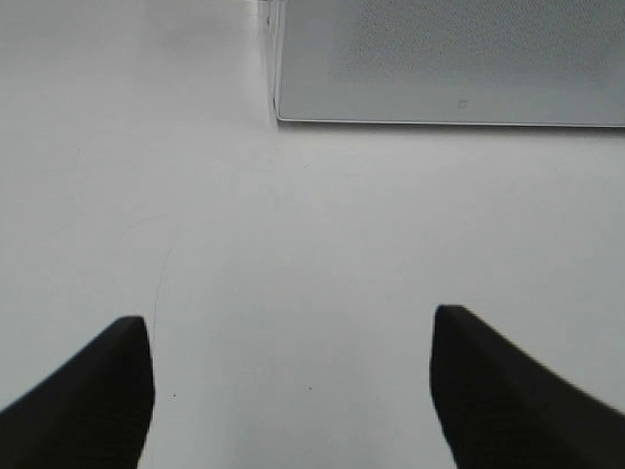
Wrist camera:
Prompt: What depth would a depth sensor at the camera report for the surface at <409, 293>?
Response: About 44.9 cm

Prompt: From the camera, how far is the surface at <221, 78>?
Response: About 61.4 cm

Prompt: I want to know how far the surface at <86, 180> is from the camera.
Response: About 49.9 cm

